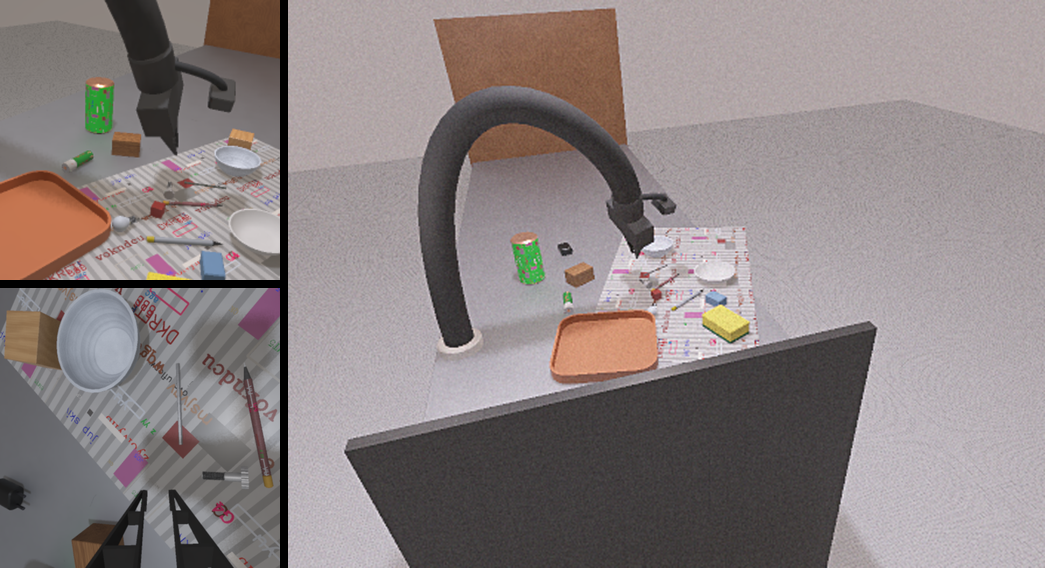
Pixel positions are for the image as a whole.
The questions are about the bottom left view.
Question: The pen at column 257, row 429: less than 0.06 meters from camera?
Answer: No.

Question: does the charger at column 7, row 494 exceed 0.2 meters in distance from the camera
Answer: Yes.

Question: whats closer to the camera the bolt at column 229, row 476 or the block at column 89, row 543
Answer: The bolt.

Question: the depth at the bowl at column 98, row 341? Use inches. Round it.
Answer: 9 inches.

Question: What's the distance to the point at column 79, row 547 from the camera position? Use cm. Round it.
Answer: 22 centimeters.

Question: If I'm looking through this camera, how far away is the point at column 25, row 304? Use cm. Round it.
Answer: 28 centimeters.

